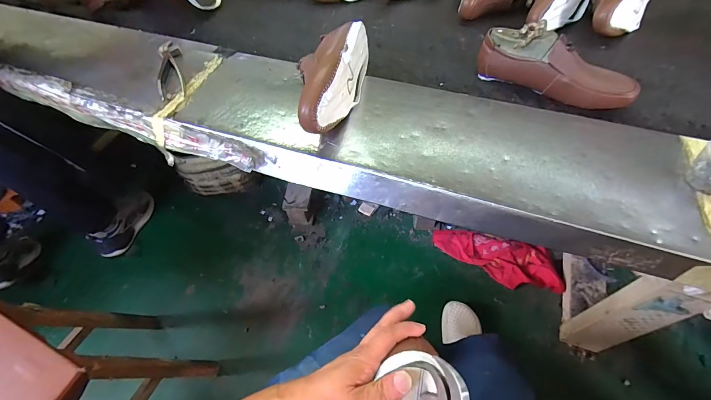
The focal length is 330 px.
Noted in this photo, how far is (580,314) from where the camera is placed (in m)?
0.899

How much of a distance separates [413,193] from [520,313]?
817 mm

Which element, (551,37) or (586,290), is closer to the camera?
(551,37)

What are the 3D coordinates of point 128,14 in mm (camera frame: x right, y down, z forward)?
(-624, -510, 907)

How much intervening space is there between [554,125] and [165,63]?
730 millimetres

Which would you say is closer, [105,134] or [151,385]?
[151,385]

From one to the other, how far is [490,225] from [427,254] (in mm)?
742

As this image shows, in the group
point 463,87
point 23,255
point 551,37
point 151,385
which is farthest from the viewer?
point 23,255

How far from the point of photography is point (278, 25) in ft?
2.812

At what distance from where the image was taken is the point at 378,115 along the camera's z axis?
55.4 centimetres

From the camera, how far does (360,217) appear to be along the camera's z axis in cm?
127.5

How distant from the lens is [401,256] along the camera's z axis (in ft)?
3.882

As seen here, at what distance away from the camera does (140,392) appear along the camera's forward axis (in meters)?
0.734

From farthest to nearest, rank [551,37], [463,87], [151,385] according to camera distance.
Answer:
[151,385], [463,87], [551,37]

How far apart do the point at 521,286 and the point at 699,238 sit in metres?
0.719

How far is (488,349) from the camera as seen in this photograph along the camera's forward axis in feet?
1.770

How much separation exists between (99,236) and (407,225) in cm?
108.3

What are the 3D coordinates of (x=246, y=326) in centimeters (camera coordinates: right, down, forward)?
(-34.7, 40.4, 104.2)

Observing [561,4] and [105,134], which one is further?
[105,134]

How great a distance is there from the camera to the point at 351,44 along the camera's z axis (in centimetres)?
53.6

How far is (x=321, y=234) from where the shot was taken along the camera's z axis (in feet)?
4.068

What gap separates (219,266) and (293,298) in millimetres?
298

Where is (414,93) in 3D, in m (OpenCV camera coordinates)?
(0.105, -0.190, 0.586)
